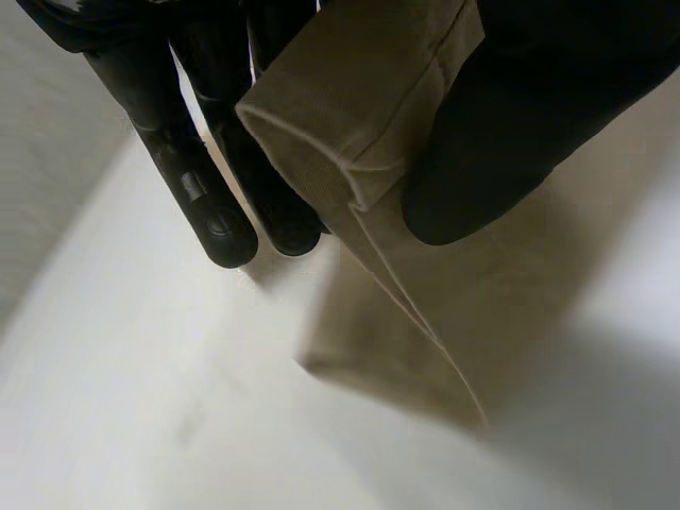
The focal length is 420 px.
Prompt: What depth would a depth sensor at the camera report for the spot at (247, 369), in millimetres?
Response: ~287 mm

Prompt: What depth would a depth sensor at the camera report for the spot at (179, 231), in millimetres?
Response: ~445 mm

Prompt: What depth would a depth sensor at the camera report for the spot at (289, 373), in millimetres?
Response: ~260 mm

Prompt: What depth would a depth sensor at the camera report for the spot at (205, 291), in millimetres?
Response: ~360 mm

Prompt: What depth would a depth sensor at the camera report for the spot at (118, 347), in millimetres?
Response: ~417 mm

